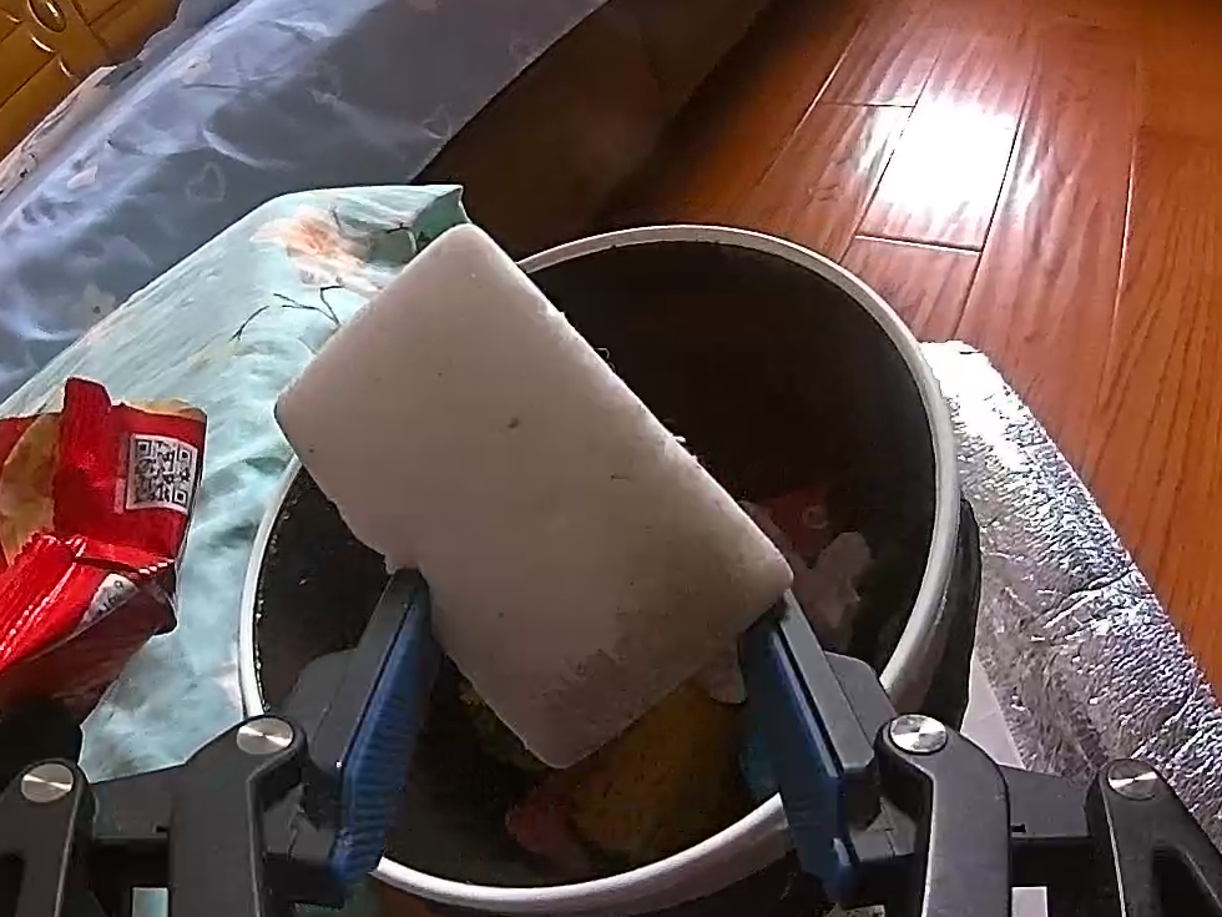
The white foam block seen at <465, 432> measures 0.042 metres across.
